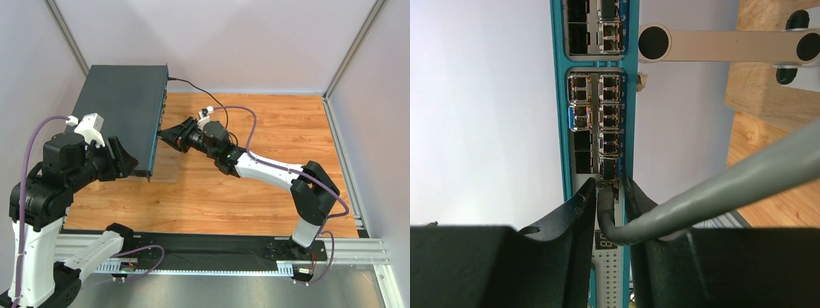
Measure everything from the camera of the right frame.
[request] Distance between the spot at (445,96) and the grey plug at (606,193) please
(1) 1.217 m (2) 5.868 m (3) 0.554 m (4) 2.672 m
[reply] (3) 0.554 m
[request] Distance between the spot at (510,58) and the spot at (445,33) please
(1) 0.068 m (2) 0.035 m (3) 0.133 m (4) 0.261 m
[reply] (3) 0.133 m
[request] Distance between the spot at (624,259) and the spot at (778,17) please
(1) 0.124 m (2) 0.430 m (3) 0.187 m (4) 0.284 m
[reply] (2) 0.430 m
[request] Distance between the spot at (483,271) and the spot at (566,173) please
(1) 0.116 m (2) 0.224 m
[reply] (1) 0.116 m
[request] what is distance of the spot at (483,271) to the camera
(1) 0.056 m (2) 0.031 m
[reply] (2) 0.031 m
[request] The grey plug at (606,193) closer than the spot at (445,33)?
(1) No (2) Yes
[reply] (2) Yes
